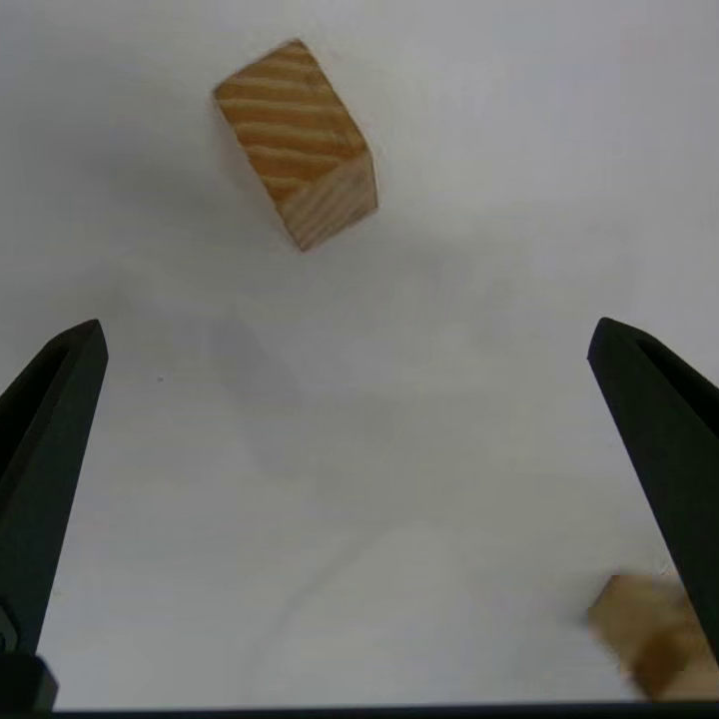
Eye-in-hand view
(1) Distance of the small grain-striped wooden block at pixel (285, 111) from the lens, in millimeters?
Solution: 148 mm.
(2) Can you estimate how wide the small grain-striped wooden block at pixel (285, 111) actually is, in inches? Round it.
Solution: 1 in.
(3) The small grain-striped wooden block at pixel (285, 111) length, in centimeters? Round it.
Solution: 5 cm.
